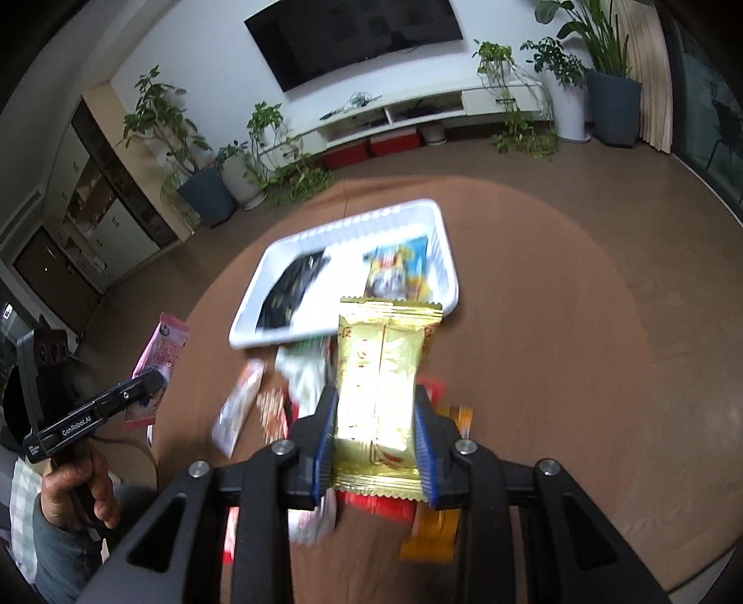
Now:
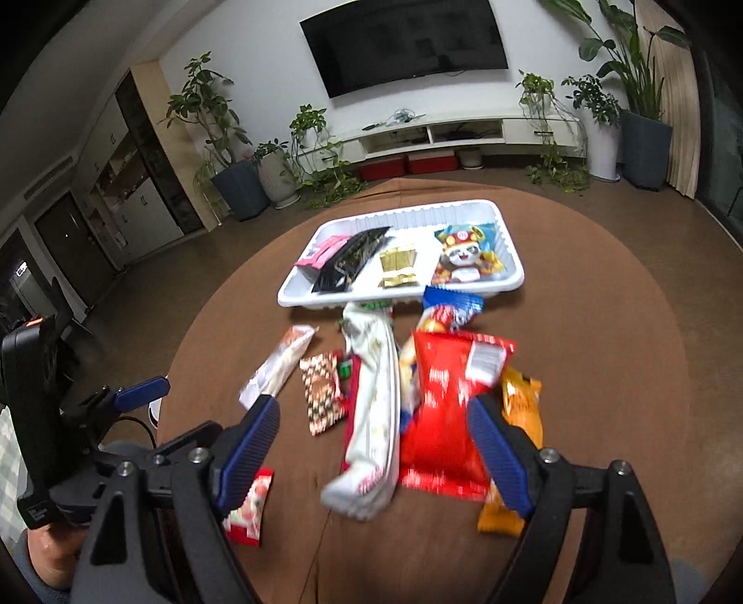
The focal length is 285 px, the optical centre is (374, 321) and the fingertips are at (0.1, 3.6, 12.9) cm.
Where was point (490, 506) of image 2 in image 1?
[415, 539]
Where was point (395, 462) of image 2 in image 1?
[331, 494]
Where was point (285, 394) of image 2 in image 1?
[247, 430]
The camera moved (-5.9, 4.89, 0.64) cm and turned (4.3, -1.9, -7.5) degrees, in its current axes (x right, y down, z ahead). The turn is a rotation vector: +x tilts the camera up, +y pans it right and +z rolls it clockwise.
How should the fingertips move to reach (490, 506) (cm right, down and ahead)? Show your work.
Same point in image 1: (415, 539)
Lens distortion: too large to triangulate
Estimated depth ~ 13.2 cm
Right of the camera ~ 6.8 cm
Down from the camera ~ 11.0 cm
From the fingertips = (right, down, depth) - fingertips = (6.8, 11.0, 13.2) - (0.1, 3.6, 12.9) = (6.7, 7.4, 0.3) cm
Between the fingers? no
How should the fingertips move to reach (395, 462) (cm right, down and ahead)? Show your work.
Same point in image 1: (331, 494)
Lens distortion: too large to triangulate
Estimated depth ~ 16.8 cm
Right of the camera ~ 1.4 cm
Down from the camera ~ 9.2 cm
From the fingertips = (right, down, depth) - fingertips = (1.4, 9.2, 16.8) - (0.1, 3.6, 12.9) = (1.3, 5.6, 3.9) cm
Between the fingers? no
